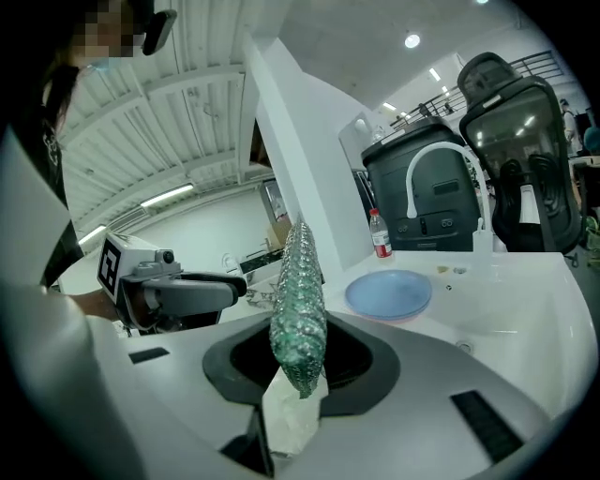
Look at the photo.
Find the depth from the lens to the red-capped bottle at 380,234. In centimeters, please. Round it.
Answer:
50 cm
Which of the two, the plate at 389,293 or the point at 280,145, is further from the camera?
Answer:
The point at 280,145
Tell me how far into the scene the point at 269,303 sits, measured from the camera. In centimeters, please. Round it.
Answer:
78 cm
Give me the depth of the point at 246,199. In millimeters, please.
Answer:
3769 mm
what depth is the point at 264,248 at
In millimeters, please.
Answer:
2039 mm
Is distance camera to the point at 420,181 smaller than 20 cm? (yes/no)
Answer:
No
